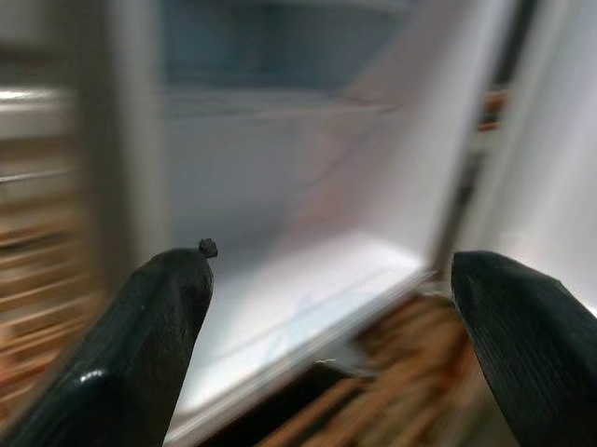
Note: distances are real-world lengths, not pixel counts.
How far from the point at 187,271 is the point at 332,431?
0.984 ft

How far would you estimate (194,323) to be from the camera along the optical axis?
0.289 ft

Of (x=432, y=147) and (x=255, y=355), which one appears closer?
(x=255, y=355)

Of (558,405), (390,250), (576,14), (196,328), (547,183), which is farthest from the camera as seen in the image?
(390,250)

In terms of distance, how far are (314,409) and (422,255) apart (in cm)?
23.5

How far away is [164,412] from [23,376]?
0.346 metres

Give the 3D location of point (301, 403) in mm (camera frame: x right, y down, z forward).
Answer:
(0, 167, 347)

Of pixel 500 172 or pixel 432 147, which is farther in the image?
pixel 432 147

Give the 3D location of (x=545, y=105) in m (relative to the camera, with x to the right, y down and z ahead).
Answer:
(0.212, -0.102, 0.327)

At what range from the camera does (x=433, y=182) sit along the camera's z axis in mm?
442

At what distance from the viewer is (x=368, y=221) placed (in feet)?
1.708

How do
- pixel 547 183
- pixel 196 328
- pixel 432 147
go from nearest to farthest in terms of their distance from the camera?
1. pixel 196 328
2. pixel 547 183
3. pixel 432 147

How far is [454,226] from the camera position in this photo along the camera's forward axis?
44.1cm

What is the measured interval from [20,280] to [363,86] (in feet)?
1.512

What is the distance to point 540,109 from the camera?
328 millimetres

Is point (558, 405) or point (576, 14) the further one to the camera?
point (576, 14)

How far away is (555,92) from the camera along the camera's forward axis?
322mm

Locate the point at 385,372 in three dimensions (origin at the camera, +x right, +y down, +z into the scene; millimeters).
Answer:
(85, 152, 382)

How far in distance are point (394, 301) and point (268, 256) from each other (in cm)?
16.0

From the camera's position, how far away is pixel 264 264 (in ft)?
1.481

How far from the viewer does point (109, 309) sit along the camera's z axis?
6.6 cm

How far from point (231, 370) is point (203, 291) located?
257mm

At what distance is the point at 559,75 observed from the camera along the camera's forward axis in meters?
0.316
